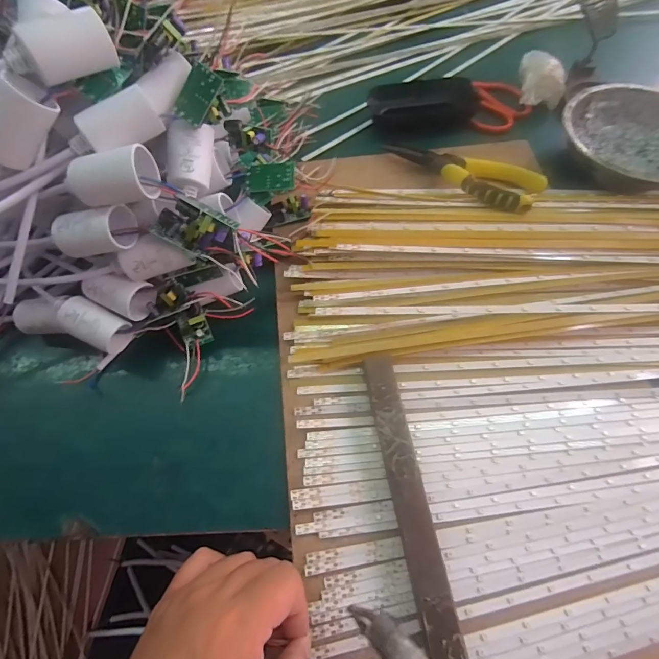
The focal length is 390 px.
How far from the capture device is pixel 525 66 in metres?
0.409

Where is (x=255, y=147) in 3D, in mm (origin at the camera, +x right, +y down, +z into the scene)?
(-60, -146, 312)

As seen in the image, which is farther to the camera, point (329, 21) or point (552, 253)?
point (329, 21)

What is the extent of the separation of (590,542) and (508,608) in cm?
6.5

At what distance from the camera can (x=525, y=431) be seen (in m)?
0.265

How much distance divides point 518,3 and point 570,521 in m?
0.595

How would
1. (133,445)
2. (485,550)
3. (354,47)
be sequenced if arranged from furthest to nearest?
(354,47) → (133,445) → (485,550)

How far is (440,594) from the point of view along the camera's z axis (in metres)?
0.214

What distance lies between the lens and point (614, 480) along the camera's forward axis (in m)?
0.250

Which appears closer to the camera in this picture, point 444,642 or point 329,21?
point 444,642

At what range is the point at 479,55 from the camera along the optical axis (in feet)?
1.506

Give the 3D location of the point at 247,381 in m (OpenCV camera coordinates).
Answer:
(-0.062, 0.039, 0.294)

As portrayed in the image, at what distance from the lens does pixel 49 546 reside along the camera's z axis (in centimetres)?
81.9

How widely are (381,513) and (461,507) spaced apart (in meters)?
0.051

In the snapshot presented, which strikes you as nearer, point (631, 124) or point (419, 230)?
point (419, 230)

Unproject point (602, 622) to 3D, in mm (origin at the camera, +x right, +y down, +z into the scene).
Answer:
(153, 165, 219)

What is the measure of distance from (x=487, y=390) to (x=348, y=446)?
4.29 inches

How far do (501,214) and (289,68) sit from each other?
12.29 inches

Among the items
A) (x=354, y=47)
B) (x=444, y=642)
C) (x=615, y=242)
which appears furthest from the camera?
(x=354, y=47)

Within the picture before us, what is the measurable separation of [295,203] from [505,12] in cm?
40.6

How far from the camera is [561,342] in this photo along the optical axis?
0.291 metres

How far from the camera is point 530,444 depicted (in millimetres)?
261

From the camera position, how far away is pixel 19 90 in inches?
8.11
